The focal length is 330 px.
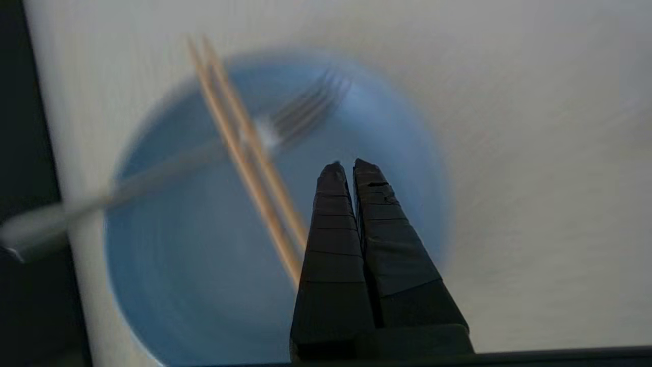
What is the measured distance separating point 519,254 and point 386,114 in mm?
119

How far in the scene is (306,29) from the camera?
0.25 metres

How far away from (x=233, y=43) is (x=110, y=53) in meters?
0.10

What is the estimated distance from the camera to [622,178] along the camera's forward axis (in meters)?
0.20

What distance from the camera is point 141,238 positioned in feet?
0.68

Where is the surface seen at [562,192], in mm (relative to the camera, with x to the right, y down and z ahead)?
(147, 2, 204)

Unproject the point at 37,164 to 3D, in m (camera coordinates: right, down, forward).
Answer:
(-0.212, -0.019, 0.242)

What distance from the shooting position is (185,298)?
198mm

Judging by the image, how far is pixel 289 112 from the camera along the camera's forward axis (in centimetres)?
22.3

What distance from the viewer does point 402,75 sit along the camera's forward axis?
0.787 ft

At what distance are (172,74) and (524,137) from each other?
25.8cm

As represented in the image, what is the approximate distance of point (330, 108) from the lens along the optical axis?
22.4cm

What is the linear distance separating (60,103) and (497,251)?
0.34 meters

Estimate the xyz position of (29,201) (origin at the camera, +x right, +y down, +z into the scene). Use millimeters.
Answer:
(-210, 9, 233)

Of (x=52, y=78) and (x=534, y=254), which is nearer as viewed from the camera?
(x=534, y=254)

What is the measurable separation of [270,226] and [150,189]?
0.09 meters

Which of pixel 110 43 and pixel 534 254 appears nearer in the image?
pixel 534 254

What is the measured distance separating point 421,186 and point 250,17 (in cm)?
18.9

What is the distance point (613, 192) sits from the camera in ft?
0.65

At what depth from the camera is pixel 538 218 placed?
202 mm
